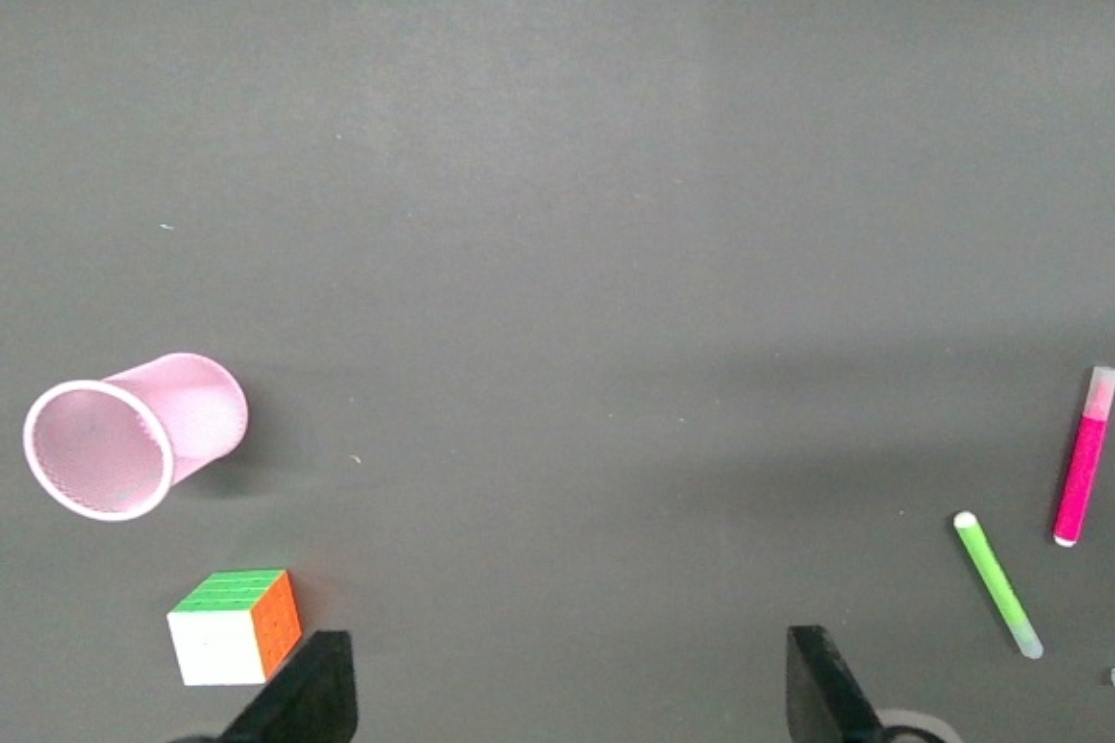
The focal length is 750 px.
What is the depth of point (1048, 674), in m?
0.57
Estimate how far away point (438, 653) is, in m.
0.59
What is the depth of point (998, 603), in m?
0.55
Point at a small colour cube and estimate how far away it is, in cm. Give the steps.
Position in the image: (237, 628)
Edges: (230, 573), (238, 684)
Size in pixels = √((238 - 230)² + (684 - 573)²) = 111 px
Actual size ≈ 8.1 cm
Distance = focal length × actual size / size in pixels = 750 × 8.1 / 111 = 54.7 cm
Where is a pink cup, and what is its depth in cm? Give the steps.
Position in the image: (112, 440)
Edges: (121, 373), (156, 505)
Size in pixels = √((156 - 121)² + (505 - 373)²) = 137 px
Actual size ≈ 8.3 cm
Distance = focal length × actual size / size in pixels = 750 × 8.3 / 137 = 45.4 cm
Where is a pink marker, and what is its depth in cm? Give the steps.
Position in the image: (1085, 455)
Edges: (1063, 546), (1108, 367)
Size in pixels = √((1108 - 1063)² + (546 - 367)²) = 185 px
Actual size ≈ 13.1 cm
Distance = focal length × actual size / size in pixels = 750 × 13.1 / 185 = 53.1 cm
